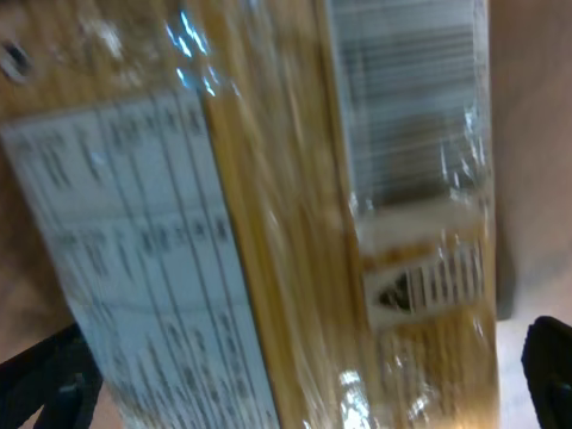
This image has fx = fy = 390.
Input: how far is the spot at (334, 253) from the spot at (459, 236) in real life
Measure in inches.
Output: 0.8 in
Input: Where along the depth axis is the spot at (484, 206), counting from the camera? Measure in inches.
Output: 2.4 in
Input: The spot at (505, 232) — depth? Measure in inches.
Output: 3.6 in
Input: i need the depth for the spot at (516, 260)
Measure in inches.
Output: 3.7 in
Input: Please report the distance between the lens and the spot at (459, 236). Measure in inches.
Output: 2.4 in
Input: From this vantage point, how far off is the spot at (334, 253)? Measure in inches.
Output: 2.4 in
